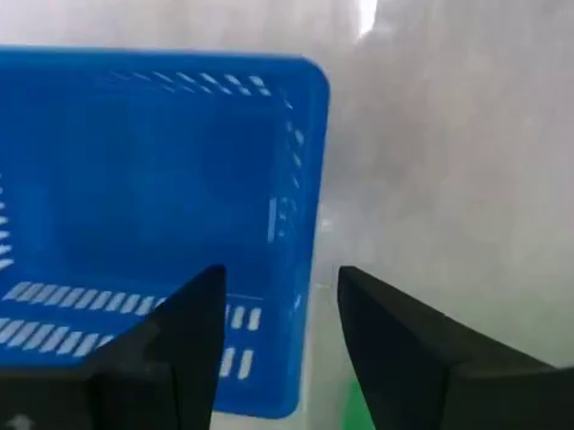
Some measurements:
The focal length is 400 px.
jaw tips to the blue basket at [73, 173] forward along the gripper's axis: 7.6 cm
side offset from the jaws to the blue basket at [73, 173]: left 8.8 cm
